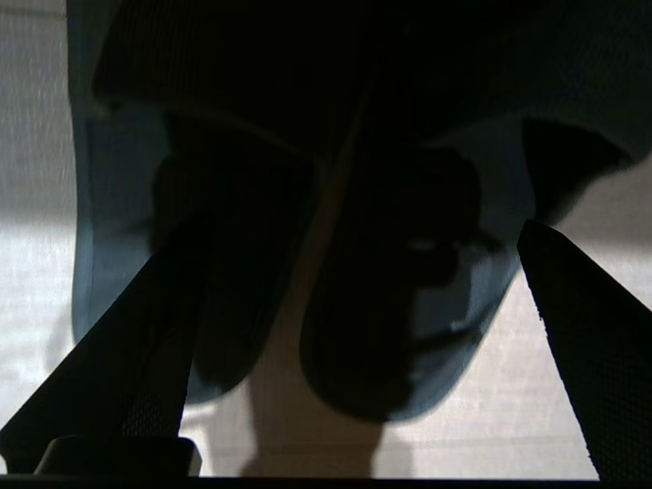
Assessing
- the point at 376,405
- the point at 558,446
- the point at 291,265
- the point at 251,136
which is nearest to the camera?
the point at 251,136

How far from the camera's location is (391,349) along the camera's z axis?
0.203 m

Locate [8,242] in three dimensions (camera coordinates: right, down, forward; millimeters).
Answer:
(-119, -1, 166)

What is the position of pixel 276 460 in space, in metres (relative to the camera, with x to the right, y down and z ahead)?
(-0.025, 0.112, 0.226)

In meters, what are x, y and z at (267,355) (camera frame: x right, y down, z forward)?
(-0.027, 0.051, 0.201)

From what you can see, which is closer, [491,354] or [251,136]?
[251,136]

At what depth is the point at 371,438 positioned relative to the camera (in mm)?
229

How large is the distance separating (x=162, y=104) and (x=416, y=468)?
0.729 feet

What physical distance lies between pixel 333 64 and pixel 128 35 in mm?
67

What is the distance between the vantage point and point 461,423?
0.233m

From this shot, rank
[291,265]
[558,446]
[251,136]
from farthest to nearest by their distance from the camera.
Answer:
[558,446]
[291,265]
[251,136]

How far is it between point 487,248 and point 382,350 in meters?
0.066

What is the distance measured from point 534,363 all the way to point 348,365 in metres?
0.099

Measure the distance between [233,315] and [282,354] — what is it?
0.034m

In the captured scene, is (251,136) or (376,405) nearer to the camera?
(251,136)

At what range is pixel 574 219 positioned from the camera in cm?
19.5

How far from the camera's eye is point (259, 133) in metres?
0.152

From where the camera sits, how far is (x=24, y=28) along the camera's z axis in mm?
141

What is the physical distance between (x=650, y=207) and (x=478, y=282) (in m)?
0.090

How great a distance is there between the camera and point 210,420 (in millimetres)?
210

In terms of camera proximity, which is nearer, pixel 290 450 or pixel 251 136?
pixel 251 136

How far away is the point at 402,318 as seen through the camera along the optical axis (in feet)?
0.651

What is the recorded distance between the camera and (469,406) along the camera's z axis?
9.01 inches
